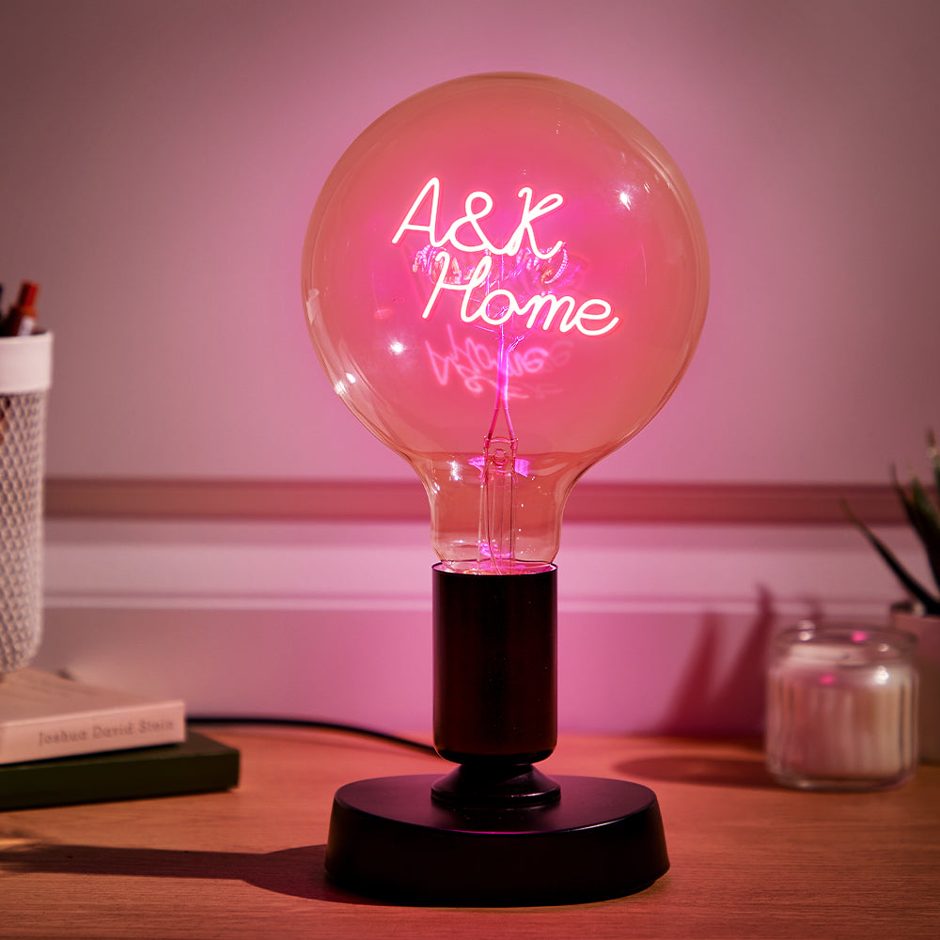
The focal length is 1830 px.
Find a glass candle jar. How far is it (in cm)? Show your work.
Position in the image: (842, 707)
Edge pixels: (840, 626), (842, 788)
Span in pixels = sqrt((842 - 840)**2 + (788 - 626)**2) = 162 px
Physical span ~ 6.9 cm
Distance = focal length * physical span / span in pixels = 1830 * 6.9 / 162 = 77.9 cm
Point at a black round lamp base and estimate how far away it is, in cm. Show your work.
Position in the image: (495, 845)
Edge pixels: (329, 845), (665, 845)
Span in pixels = 665 - 329 = 336 px
Physical span ~ 12.0 cm
Distance = focal length * physical span / span in pixels = 1830 * 12.0 / 336 = 65.4 cm
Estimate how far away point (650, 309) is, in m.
0.681
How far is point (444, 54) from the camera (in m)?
0.876
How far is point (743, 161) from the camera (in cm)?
87.6
